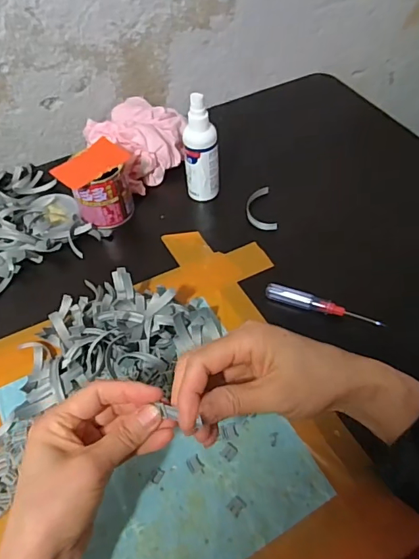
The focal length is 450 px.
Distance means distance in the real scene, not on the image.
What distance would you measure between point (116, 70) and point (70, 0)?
92 millimetres

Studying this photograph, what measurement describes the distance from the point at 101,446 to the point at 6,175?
0.459 m

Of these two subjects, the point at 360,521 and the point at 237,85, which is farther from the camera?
the point at 237,85

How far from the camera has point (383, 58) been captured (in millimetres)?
831

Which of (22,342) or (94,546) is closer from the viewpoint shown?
(94,546)

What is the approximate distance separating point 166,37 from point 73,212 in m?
0.264

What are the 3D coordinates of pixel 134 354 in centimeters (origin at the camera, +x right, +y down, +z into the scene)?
(-7.0, 7.0, 42.0)

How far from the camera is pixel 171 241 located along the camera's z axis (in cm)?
53.2

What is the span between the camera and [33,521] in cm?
25.6

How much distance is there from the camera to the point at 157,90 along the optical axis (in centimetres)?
64.6

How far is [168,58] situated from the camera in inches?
24.57

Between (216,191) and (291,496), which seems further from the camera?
(216,191)

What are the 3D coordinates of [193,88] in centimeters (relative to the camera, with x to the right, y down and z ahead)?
(-2.3, -27.8, 67.3)

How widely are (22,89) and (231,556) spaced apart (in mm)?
554

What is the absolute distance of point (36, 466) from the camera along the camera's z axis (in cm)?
27.7

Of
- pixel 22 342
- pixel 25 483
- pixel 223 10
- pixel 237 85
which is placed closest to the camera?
pixel 25 483

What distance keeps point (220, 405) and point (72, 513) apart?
109mm

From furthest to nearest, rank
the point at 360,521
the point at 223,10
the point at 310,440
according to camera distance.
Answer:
the point at 223,10 > the point at 310,440 > the point at 360,521

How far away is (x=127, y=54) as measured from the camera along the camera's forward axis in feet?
1.954

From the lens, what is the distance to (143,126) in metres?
0.576

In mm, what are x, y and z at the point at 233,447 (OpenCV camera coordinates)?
(21, 144, 379)

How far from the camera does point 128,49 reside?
23.30 inches

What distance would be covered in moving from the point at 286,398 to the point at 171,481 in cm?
14.1
